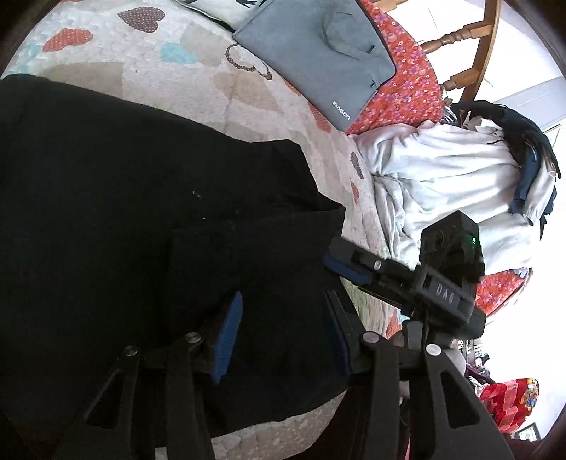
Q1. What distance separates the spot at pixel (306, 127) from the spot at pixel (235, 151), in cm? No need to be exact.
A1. 24

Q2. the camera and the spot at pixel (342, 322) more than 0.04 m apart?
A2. Yes

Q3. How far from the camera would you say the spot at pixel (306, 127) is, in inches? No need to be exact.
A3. 14

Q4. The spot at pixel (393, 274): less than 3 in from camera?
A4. No

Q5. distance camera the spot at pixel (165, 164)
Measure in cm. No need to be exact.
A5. 11

